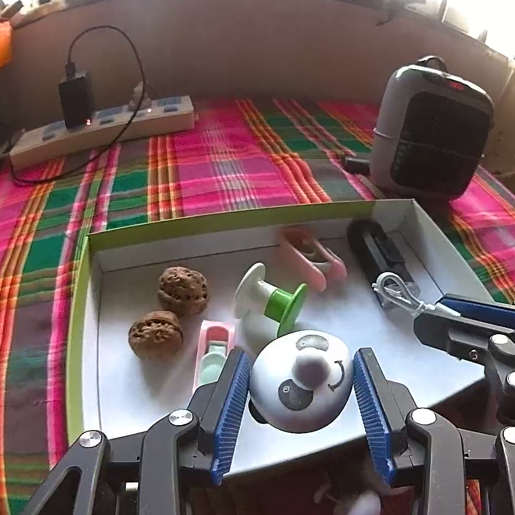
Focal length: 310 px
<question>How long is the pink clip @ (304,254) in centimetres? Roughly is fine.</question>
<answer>Best guess, 5 centimeters.</answer>
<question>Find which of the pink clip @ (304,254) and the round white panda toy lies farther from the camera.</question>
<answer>It's the pink clip.</answer>
